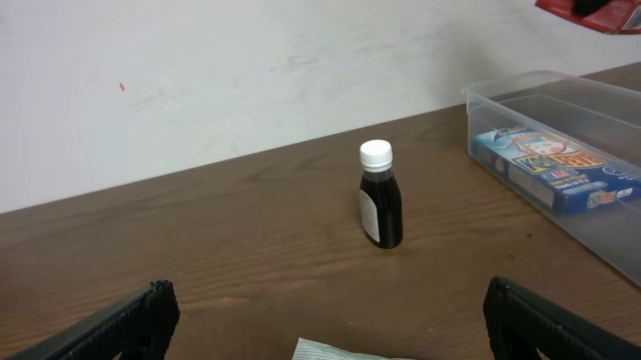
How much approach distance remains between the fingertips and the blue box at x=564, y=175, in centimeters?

21.6 centimeters

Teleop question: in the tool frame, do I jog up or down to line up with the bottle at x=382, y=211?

Down

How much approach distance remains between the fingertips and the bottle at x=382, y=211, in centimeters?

20.2 centimeters

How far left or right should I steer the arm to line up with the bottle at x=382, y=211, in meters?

0.058 meters to the right

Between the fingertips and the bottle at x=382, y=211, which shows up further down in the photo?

The fingertips

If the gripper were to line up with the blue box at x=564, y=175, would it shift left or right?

Right

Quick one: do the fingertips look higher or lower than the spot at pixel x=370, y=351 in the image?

Higher

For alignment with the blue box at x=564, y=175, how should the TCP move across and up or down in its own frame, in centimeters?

23.7 centimeters to the right, 6.2 centimeters down

